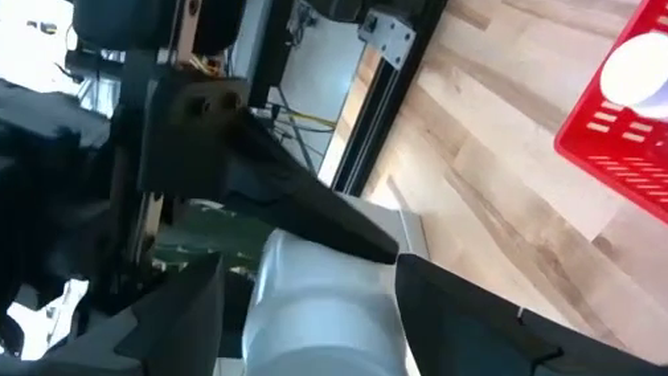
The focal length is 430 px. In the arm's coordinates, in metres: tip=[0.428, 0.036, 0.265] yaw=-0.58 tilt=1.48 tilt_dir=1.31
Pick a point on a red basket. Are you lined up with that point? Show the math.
Red basket: pixel (631, 151)
Spot straight below the gripper: (311, 271)
Offset right in the picture: about -0.003 m
Offset up in the picture: about 0.153 m
Picture right, in the arm's axes = (cos(yaw), sin(yaw)) = (cos(-0.58), sin(-0.58)) = (0.836, -0.548)
Picture up, in the arm's axes = (-sin(yaw), cos(yaw)) = (0.548, 0.836)
Move = offset right * picture right + offset up * picture up = -0.003 * (0.836, -0.548) + 0.153 * (0.548, 0.836) = (0.081, 0.130) m
Goal = tip + move = (0.428, 0.036) + (0.081, 0.130) = (0.509, 0.166) m
Distance to move = sqrt(0.081^2 + 0.130^2) = 0.153 m
Lined up (within 0.02 m)? 0.153 >= 0.02, so no
